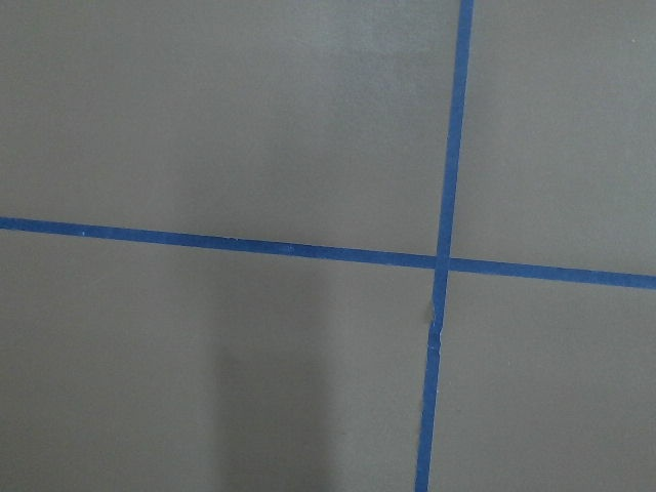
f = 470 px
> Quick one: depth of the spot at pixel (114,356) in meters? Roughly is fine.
0.38
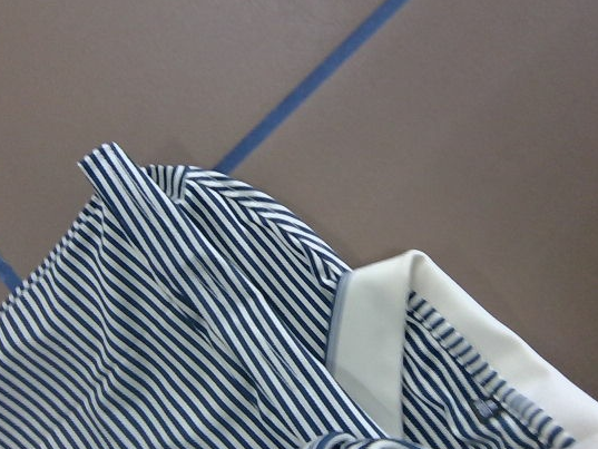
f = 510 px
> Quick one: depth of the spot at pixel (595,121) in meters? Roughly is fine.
0.27
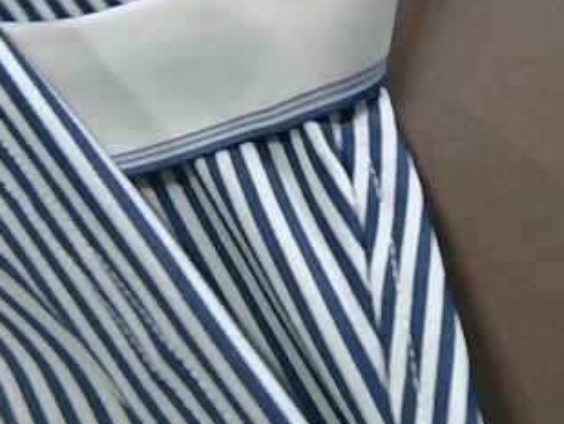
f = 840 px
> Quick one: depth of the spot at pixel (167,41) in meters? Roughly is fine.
0.19
